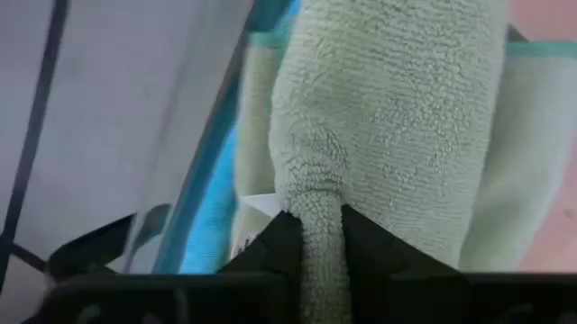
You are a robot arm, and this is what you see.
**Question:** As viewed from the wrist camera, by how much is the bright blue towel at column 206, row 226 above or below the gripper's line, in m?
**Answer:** 0.04 m down

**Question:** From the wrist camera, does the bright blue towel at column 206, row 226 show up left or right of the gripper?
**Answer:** left

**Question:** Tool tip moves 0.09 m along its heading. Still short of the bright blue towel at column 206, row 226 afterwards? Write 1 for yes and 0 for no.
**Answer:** 0

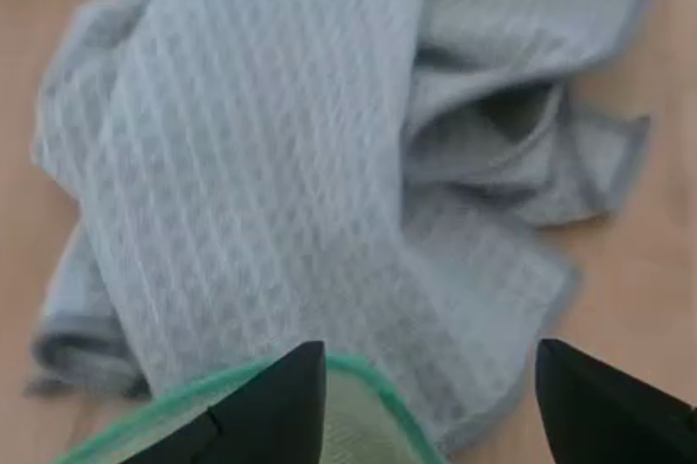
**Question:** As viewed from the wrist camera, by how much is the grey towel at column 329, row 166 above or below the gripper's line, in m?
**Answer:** 0.03 m up

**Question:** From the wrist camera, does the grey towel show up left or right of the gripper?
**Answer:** left

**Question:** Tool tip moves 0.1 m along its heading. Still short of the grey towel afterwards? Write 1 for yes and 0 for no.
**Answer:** 0

